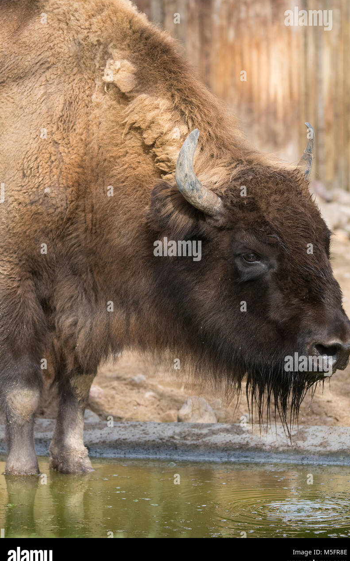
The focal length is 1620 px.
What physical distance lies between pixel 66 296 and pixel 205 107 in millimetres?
1468

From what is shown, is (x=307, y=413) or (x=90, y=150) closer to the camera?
(x=90, y=150)

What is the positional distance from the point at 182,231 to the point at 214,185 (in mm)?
324

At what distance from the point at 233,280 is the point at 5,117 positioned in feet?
6.79

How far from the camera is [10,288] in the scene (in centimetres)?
993

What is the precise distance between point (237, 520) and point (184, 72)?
3.07 metres

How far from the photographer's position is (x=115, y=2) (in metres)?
10.7

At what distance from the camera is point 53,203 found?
9.88m

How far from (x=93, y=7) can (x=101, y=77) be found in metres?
0.64

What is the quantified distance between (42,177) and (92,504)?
6.61 feet

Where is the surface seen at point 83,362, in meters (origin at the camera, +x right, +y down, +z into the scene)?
(-0.60, 0.54, 10.65)

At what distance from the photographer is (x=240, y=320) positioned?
30.3 feet

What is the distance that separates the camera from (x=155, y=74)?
10086 mm

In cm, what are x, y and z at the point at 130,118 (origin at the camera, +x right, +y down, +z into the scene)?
(-27, -99, 990)

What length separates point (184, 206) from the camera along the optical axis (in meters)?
9.26

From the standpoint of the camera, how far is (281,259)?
8749 mm

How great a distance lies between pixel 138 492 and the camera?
985cm

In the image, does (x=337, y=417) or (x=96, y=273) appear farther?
(x=337, y=417)

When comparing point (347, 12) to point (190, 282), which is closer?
point (190, 282)

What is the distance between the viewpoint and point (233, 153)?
31.9 feet

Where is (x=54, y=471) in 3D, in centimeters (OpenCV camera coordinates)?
(-82, 130, 1103)

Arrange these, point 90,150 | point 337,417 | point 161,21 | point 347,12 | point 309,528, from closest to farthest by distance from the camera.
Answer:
point 309,528 → point 90,150 → point 337,417 → point 161,21 → point 347,12

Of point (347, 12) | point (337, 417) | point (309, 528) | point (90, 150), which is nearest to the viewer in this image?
point (309, 528)
